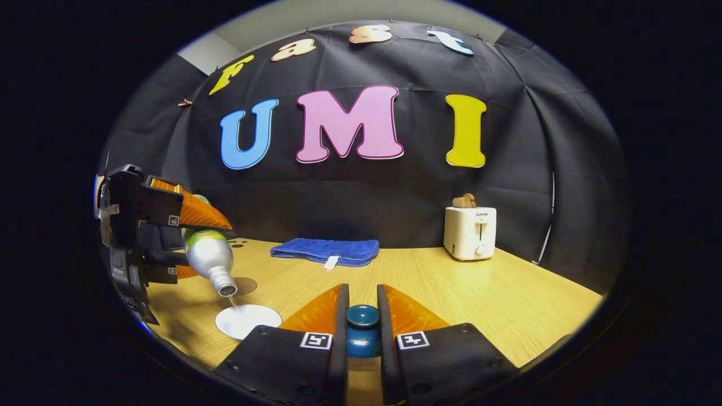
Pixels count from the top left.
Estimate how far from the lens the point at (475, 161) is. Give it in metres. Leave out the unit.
0.540
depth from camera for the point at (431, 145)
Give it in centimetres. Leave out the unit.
56.1
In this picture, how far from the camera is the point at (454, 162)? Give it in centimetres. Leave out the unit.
55.9
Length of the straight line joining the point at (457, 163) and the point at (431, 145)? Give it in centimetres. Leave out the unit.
11.8
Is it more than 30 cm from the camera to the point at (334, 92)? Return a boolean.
True
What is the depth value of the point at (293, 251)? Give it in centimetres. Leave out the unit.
56.8
